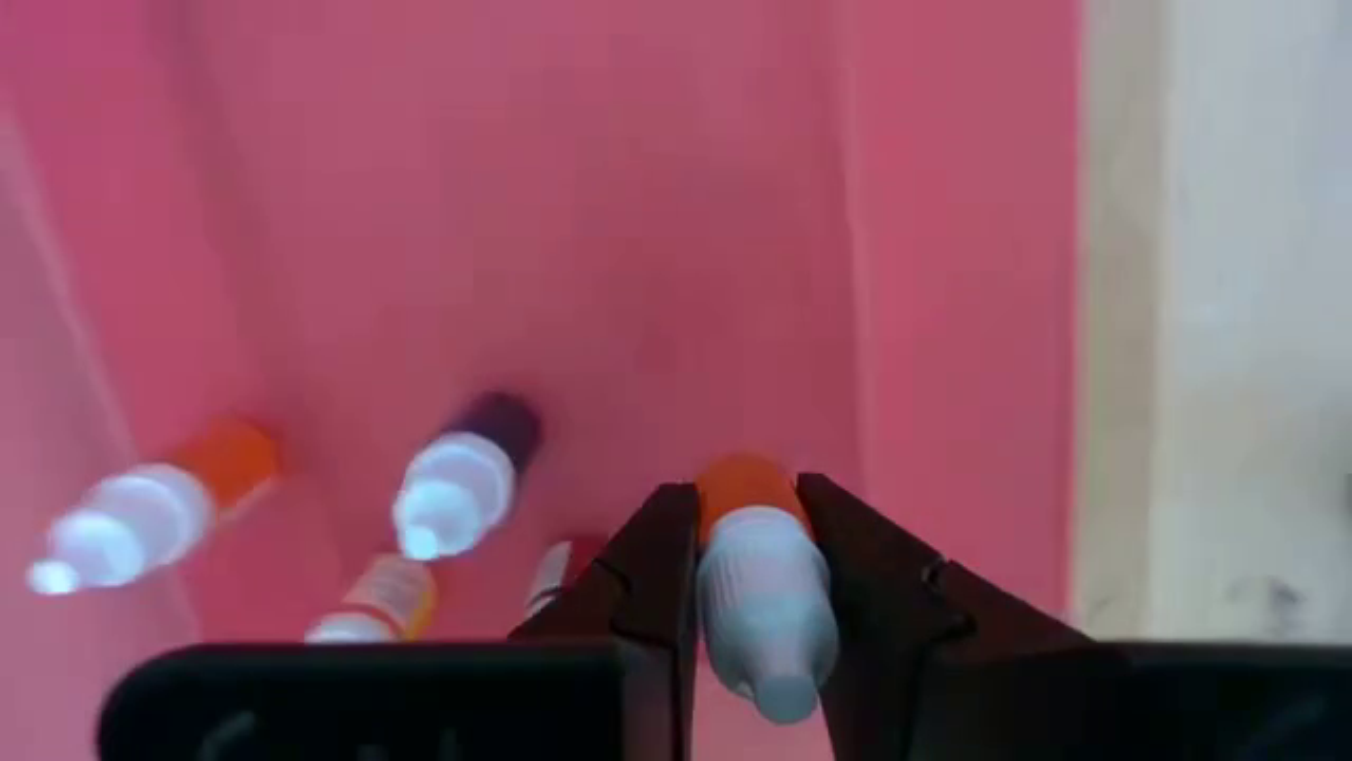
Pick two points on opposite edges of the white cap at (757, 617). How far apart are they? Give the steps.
True size ≈ 1.3 cm
Opposite edges: (704, 626), (829, 605)
Size in pixels = √((829 - 704)² + (626 - 605)²) = 127 px
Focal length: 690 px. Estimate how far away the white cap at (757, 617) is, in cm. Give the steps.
Depth = focal length × true size / size in pixels = 690 × 1.3 / 127 = 7.1 cm
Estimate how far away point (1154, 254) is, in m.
0.14
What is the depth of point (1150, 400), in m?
0.14
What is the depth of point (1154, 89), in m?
0.13
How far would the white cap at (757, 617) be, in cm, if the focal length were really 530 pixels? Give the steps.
Depth = focal length × true size / size in pixels = 530 × 1.3 / 127 = 5.4 cm
